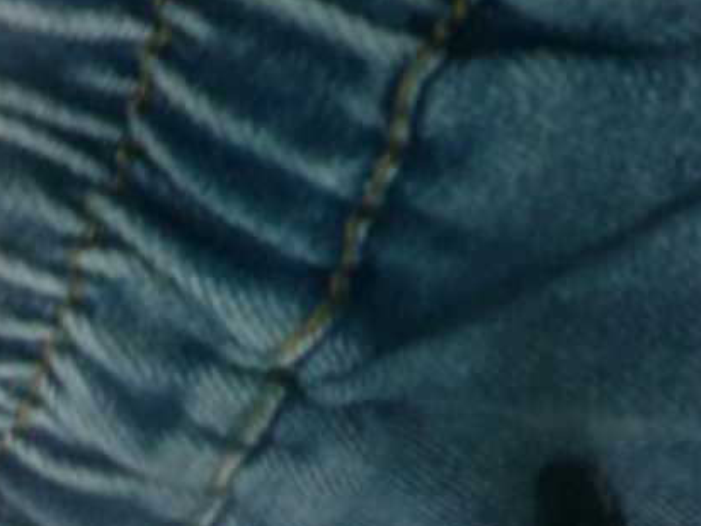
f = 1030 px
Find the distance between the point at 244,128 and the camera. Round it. 13 centimeters
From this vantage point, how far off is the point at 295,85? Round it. 13 centimeters
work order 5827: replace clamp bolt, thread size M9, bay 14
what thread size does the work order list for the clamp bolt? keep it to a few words M9 thread
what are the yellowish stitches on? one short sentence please the yellowish stitches are on gathered blue denim.
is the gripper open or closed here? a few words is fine can't tell from this view
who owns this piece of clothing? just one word unknown
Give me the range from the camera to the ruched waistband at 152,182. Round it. 13 centimeters
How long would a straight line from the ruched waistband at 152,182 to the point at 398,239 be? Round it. 3 centimeters
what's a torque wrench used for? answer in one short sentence it's used to tighten a bolt or nut to a set torque.
